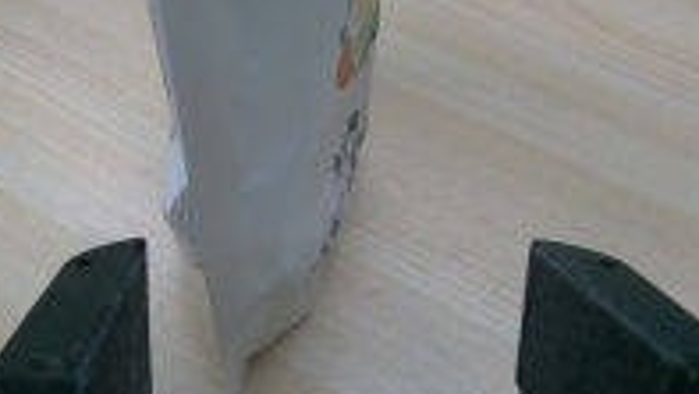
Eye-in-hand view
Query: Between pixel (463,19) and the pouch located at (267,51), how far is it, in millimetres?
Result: 140 millimetres
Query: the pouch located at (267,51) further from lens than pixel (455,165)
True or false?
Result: false
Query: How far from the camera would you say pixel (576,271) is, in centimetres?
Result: 9.2 centimetres
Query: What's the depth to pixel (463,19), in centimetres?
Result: 22.0 centimetres
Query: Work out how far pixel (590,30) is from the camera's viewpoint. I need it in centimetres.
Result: 21.9 centimetres
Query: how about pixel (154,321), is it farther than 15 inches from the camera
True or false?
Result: false
